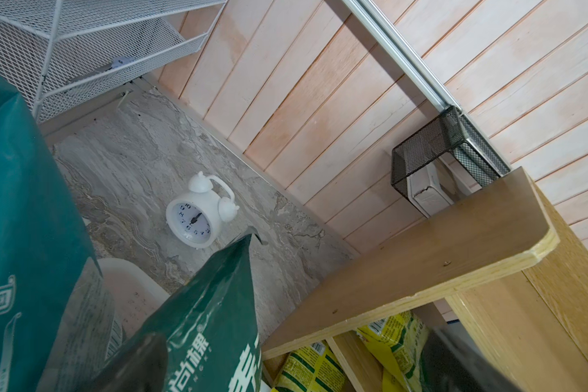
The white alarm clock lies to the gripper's left.
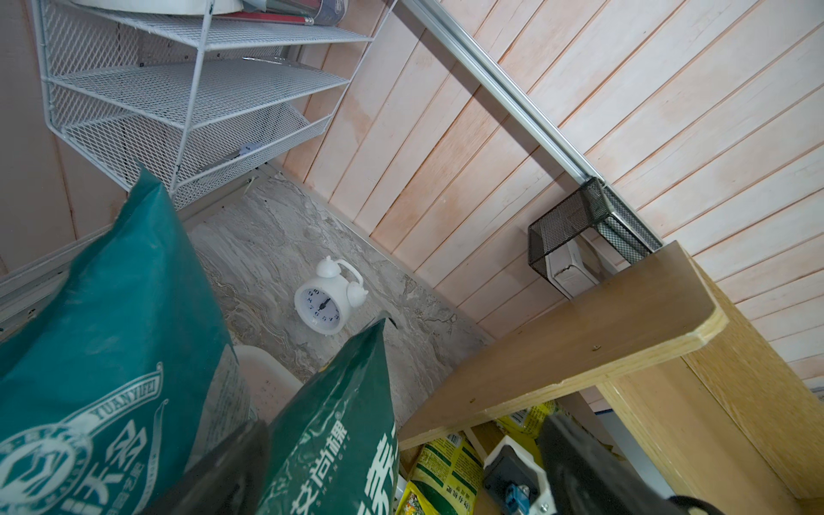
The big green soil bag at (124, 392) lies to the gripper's left.
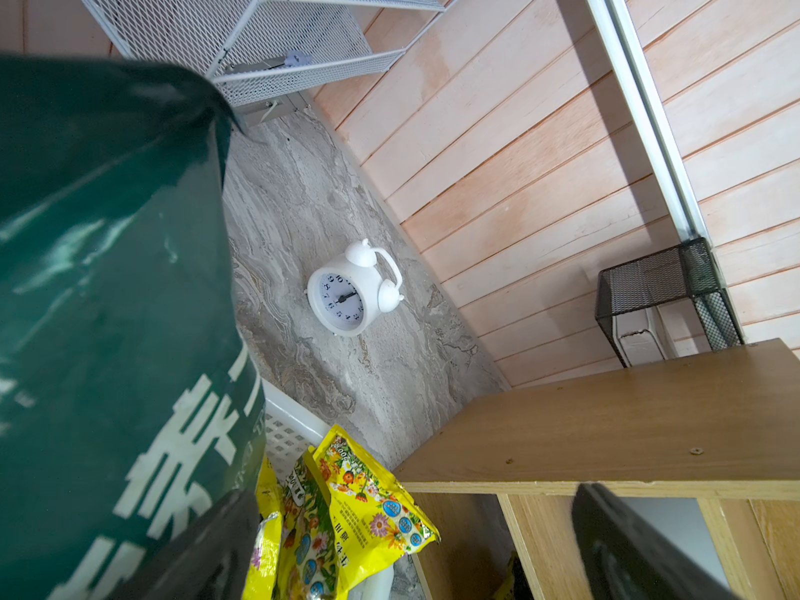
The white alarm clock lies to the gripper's left.
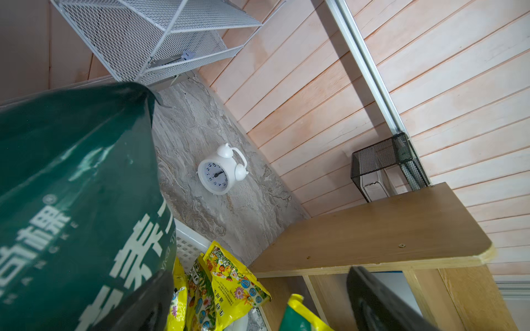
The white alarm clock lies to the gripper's left.
